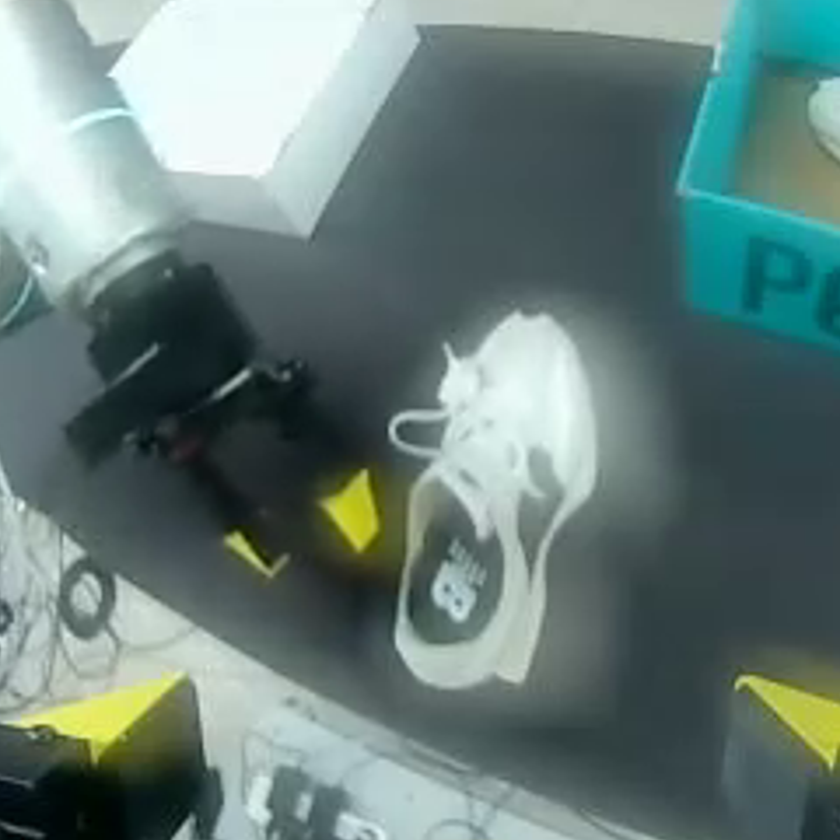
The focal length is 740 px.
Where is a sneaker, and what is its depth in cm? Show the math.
Location: (509, 474)
Opposite edges: (489, 338), (501, 677)
Size in the image = √((501 - 489)² + (677 - 338)²) = 339 px
Real size ≈ 25.6 cm
Distance from the camera = focal length · real size / size in the image = 740 · 25.6 / 339 = 55.9 cm
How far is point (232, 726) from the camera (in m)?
1.36
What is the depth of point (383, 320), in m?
0.67
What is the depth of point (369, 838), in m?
1.11
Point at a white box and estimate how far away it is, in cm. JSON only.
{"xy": [253, 82], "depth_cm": 69.8}
